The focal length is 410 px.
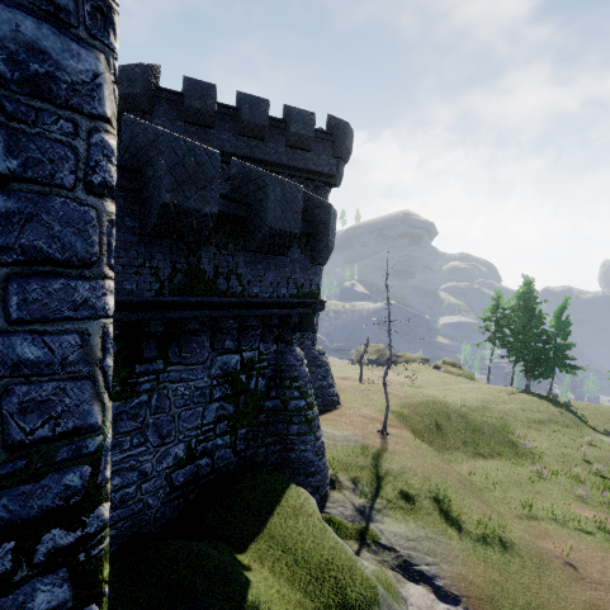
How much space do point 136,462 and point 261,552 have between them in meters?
3.54

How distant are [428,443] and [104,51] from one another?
891 inches

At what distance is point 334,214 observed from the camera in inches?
525

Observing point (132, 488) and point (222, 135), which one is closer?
point (132, 488)

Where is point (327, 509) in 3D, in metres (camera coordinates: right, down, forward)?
(0.74, 6.64, 12.74)

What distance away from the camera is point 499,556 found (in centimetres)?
1147

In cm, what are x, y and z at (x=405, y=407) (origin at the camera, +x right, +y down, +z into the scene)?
(596, 616, 2375)

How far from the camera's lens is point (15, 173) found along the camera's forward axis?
89.2 inches

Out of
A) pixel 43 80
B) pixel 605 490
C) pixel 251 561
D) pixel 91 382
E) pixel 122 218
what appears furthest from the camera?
pixel 605 490

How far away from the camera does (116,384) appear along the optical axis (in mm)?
8421

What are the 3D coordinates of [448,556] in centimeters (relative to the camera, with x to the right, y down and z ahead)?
(414, 727, 1124)

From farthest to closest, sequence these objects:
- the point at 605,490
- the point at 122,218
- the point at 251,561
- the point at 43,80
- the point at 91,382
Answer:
the point at 605,490 > the point at 251,561 > the point at 122,218 > the point at 91,382 > the point at 43,80

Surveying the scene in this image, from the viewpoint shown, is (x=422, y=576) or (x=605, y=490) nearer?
(x=422, y=576)

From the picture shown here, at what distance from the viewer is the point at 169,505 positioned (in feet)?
32.3

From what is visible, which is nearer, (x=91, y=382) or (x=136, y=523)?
(x=91, y=382)

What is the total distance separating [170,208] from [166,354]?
11.3ft

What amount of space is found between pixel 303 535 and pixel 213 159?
8.84 metres

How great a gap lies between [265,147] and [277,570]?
18.4 m

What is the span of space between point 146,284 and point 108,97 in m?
6.00

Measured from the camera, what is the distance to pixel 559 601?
10056 mm

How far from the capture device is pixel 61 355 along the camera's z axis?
2521mm

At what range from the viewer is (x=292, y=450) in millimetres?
12643

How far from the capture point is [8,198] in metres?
2.24
